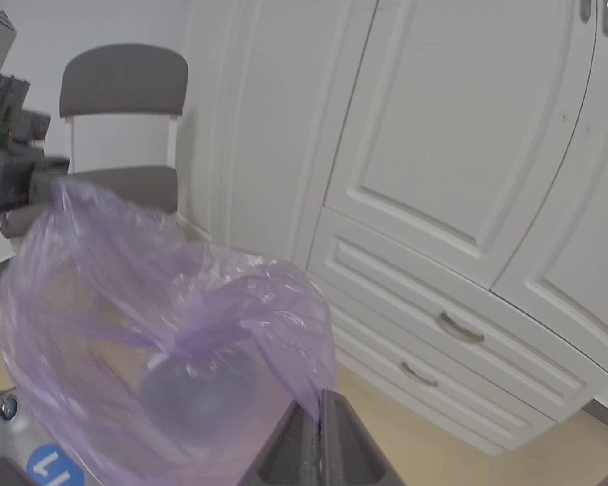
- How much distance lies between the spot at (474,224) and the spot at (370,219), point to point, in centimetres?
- 20.8 cm
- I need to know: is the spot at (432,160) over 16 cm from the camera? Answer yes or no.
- Yes
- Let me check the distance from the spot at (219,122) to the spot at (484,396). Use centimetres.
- 106.8 cm
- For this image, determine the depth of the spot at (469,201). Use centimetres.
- 35.7 cm
